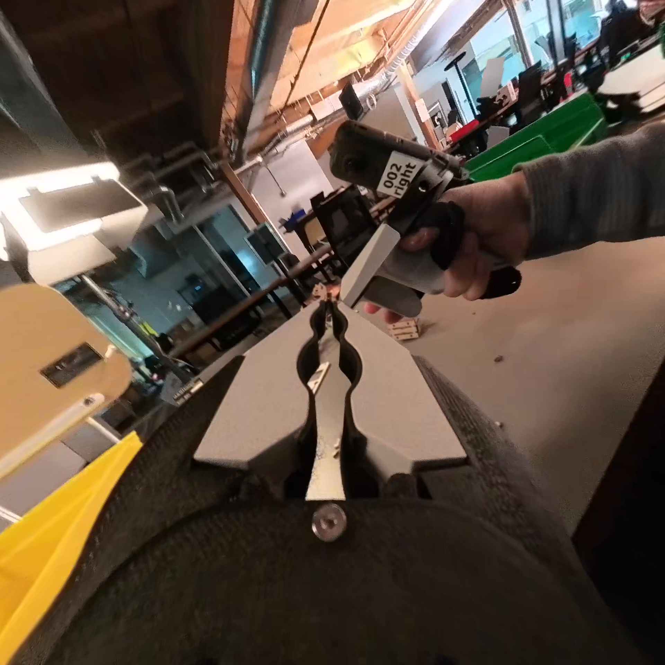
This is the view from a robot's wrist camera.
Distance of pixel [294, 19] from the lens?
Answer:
2.743 meters
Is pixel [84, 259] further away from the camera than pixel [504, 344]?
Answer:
Yes
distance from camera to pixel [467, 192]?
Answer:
0.207 meters
